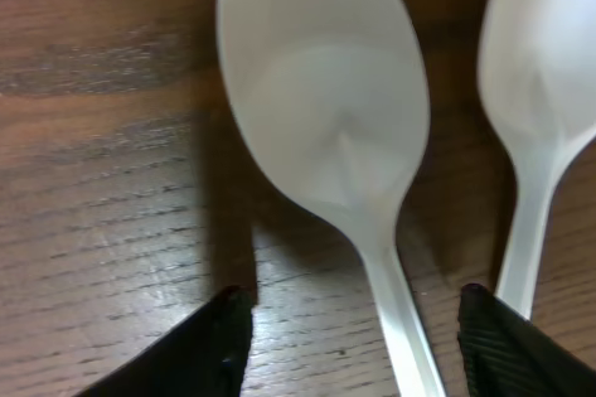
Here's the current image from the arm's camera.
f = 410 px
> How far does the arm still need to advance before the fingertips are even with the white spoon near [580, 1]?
1.6 cm
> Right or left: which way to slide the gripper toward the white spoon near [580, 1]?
right
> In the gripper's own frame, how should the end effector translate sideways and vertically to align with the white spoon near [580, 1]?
right 4.7 cm, then up 6.8 cm
